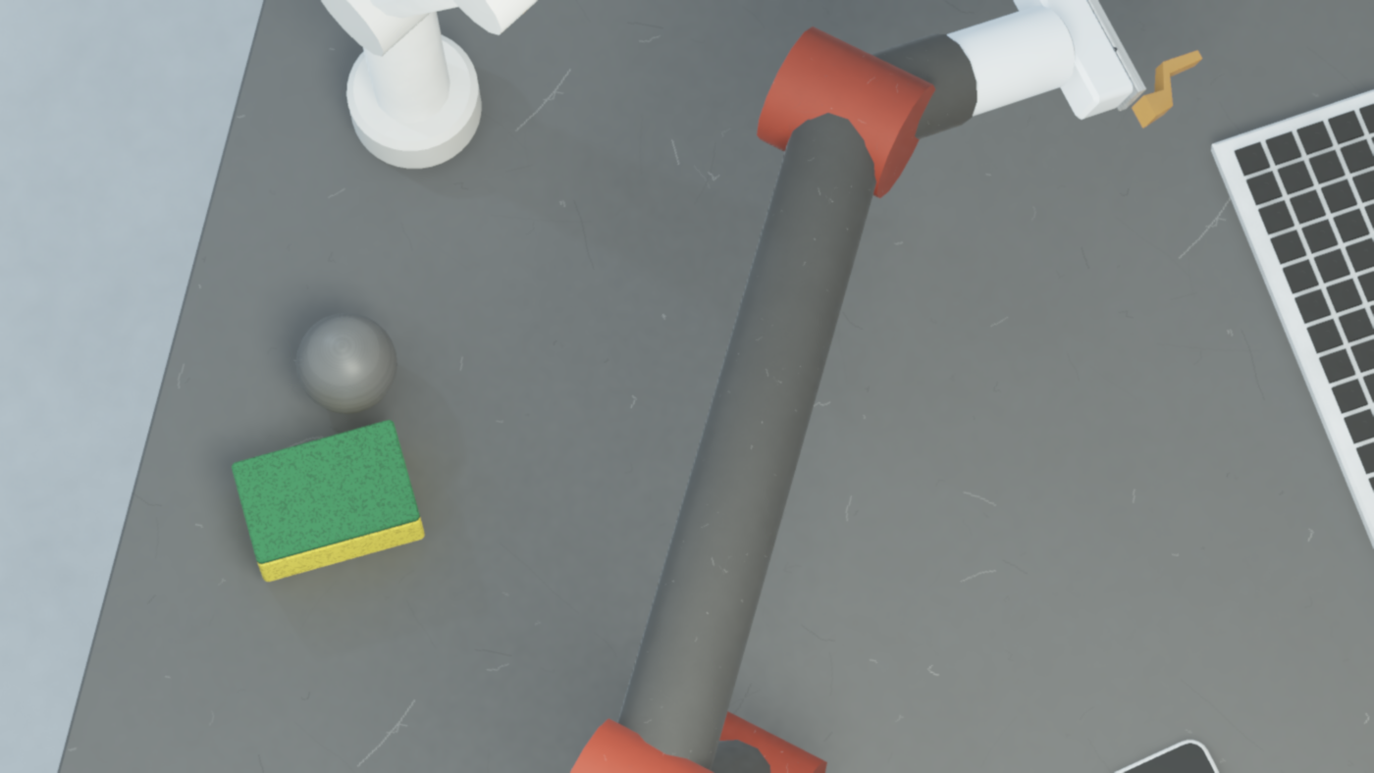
* **the sponge near (328, 500) distance from lens (cm):** 315
* **lens-to-surface at (1119, 395) distance (cm):** 319
* **the surface at (481, 763) depth value (cm):** 314
